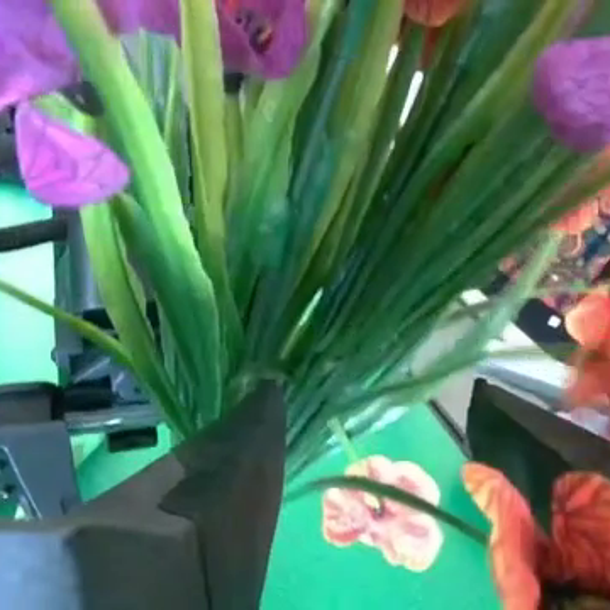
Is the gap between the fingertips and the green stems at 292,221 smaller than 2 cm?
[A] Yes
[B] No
[B]
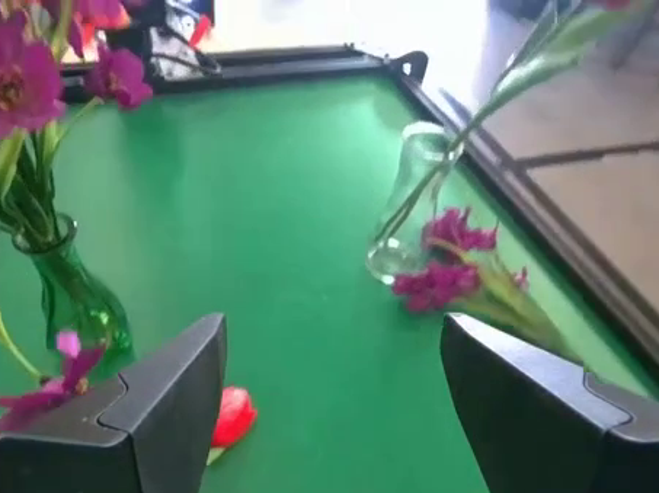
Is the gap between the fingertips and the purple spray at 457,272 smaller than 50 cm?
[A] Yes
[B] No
[A]
